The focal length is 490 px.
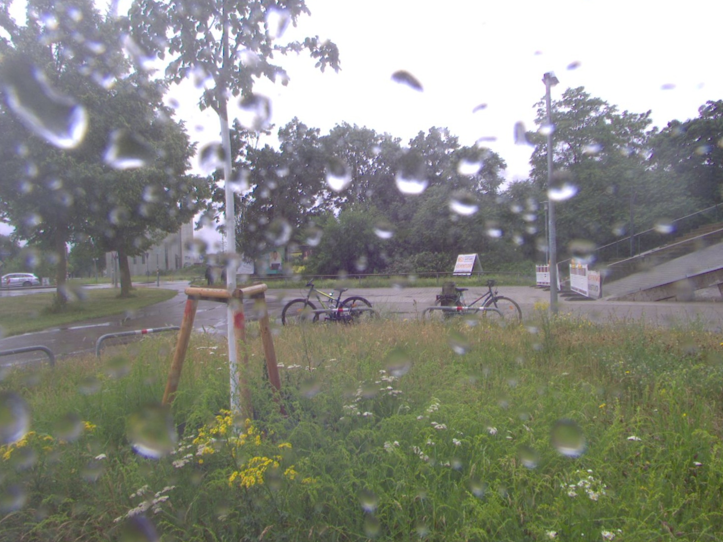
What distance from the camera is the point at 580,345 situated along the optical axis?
6.15m

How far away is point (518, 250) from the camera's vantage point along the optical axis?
130 feet

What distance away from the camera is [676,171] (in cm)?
3742

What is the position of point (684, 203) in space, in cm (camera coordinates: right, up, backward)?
(2204, 441, -3371)

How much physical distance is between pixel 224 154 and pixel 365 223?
127 feet

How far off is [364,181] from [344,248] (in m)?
36.2

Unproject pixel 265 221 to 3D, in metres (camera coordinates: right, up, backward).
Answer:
(-10.01, 4.90, -51.39)

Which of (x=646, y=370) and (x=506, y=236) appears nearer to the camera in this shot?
(x=646, y=370)

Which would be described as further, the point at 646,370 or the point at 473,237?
the point at 473,237

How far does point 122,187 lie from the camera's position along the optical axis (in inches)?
624

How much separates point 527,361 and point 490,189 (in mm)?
43592

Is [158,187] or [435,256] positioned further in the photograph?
[435,256]

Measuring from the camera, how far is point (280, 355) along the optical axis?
20.3 feet

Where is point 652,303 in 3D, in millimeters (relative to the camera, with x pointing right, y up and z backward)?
(8323, -887, -14127)

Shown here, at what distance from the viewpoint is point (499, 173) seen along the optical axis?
4662 centimetres

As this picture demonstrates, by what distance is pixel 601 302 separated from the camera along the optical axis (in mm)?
15143

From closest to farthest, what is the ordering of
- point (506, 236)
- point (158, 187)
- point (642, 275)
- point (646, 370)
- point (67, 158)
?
point (646, 370)
point (67, 158)
point (642, 275)
point (158, 187)
point (506, 236)

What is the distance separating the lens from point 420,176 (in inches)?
1999

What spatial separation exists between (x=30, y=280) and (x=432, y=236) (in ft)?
128

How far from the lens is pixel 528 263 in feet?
127

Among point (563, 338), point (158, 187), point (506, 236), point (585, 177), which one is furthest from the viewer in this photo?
point (506, 236)

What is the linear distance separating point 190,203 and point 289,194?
19.5m

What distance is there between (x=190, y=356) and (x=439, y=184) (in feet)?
168
